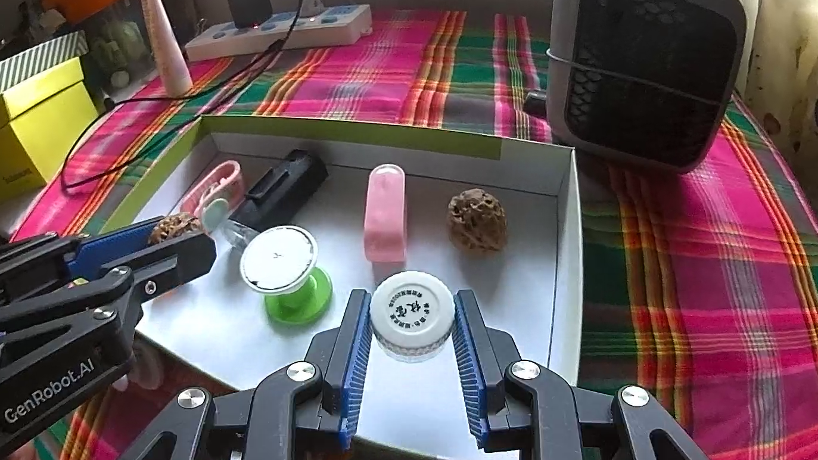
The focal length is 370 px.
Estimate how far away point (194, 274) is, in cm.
13.0
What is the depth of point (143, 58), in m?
0.42
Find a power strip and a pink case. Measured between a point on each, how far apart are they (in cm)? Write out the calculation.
Power strip: at (339, 25), depth ≈ 34.8 cm
Pink case: at (385, 211), depth ≈ 16.5 cm
Difference across the image ≈ 20.3 cm
Depth difference = 34.8 - 16.5 = 18.3 cm
Distance = √(difference across the image² + depth difference²) = √(20.3² + 18.3²) = 27.3 cm
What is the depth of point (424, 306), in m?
0.11
